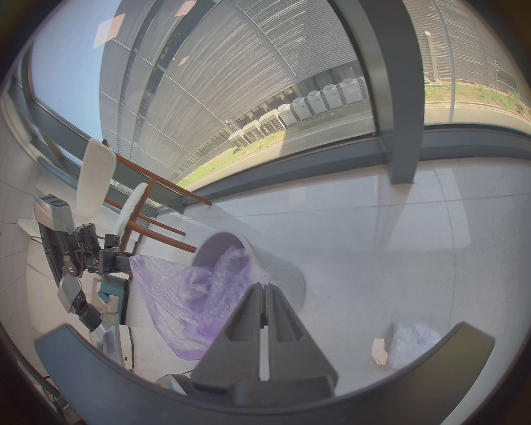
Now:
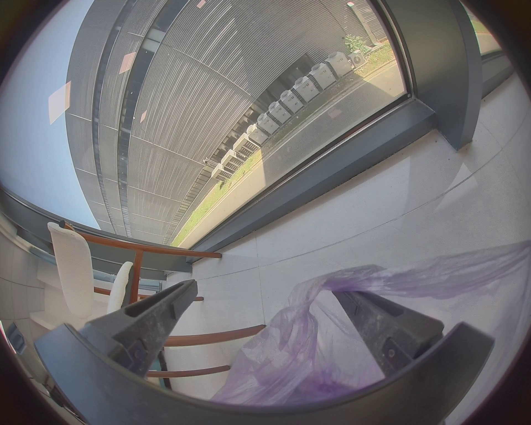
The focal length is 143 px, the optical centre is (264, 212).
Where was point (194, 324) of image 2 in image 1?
[171, 252]
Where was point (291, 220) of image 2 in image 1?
[264, 192]
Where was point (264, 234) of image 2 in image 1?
[244, 196]
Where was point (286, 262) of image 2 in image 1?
[249, 217]
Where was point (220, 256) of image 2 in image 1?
[210, 204]
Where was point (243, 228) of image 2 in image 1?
[232, 188]
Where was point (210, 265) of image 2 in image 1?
[200, 209]
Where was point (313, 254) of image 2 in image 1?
[266, 216]
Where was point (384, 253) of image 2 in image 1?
[303, 228]
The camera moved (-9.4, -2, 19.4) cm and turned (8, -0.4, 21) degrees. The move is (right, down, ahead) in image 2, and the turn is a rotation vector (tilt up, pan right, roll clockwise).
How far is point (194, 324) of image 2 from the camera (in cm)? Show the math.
Match in image 1: (171, 252)
Lens distortion: too large to triangulate
Depth ≈ 75.4 cm
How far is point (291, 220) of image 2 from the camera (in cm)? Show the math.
Match in image 1: (264, 192)
Lens distortion: small
Corrected for the turn = (264, 192) rotated by (-8, 0.4, -21) degrees = (261, 213)
Disparity in x = 261 - 291 = -30 px
Pixels from centre = 261 - 264 = -3 px
Depth = (focal length * move right - pixels from centre * move ahead) / disparity = (143 * (-9.4) - (-3) * 19.4) / (-30) = (-1344.2 - (-58.2)) / (-30) = -1286 / (-30) = 42.9 cm
